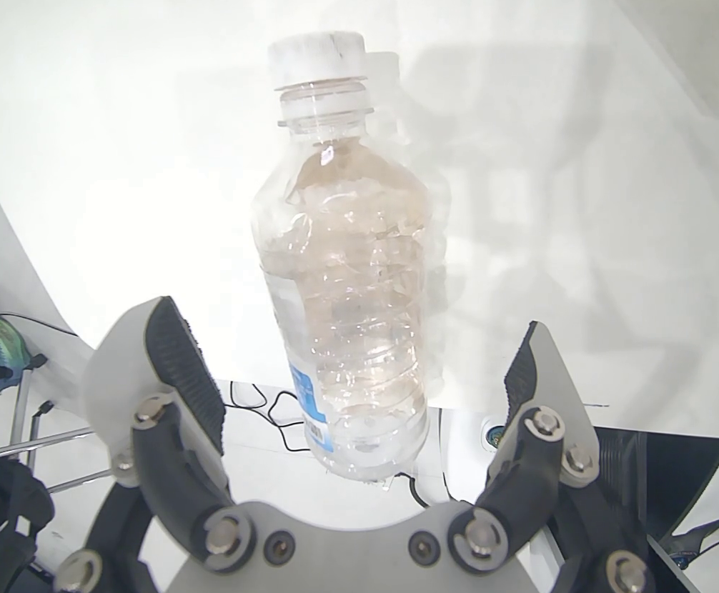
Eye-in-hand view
How much farther off is the spot at pixel 549,236 than the spot at pixel 429,24?
Around 0.029 metres deeper.
At what distance from the camera does the white table at 590,199 appear?
It's 0.139 metres away.
Estimate how far from the lens the spot at pixel 118,8 is.
I'd say 0.136 metres.
Length of the straight line joining the spot at pixel 549,236 and the white table at 590,199?
The distance is about 0.021 metres.
What margin of depth does the spot at pixel 38,406 have over the spot at pixel 657,173?
About 1.476 metres further away.
Is the spot at pixel 229,116 at less than 0.09 metres from the camera? Return a boolean.
False
If I'm looking through this camera, how far away is the spot at pixel 620,41?
0.111 metres, roughly.
